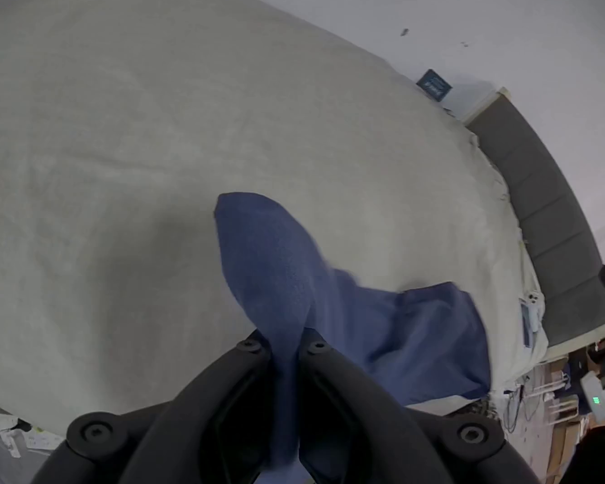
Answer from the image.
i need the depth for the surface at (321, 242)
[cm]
31.2cm.
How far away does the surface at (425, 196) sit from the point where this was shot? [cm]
49.6cm.
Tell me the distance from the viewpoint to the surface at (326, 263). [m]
0.302m.
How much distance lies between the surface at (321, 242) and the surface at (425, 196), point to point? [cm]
31.4cm.
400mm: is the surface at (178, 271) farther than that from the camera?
No.
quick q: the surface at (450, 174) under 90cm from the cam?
Yes.
